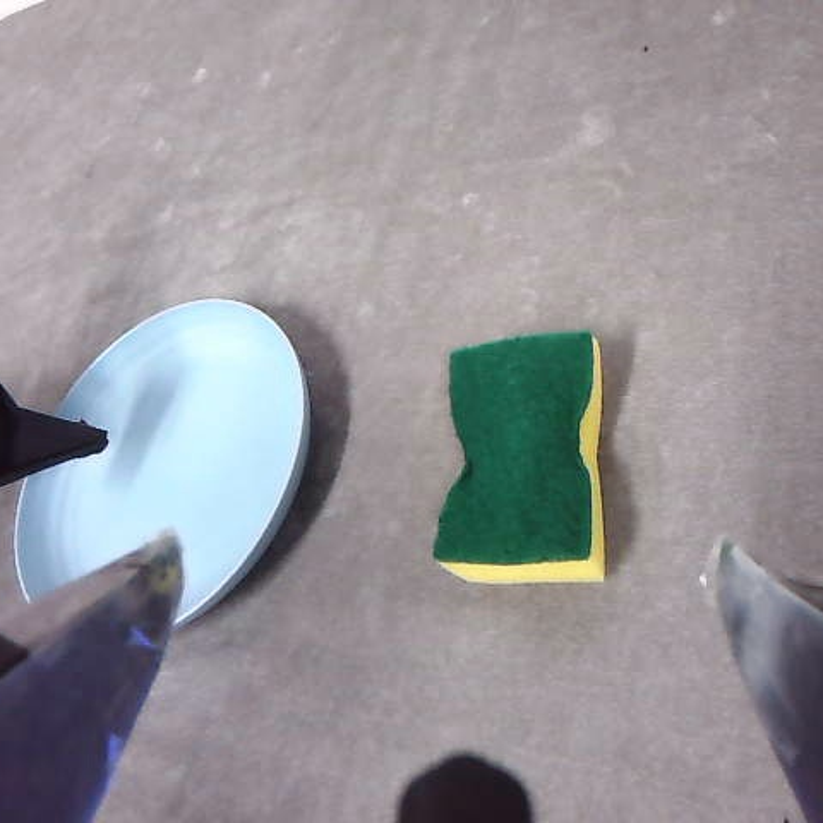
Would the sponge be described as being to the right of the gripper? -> Yes.
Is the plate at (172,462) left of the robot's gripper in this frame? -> Yes.
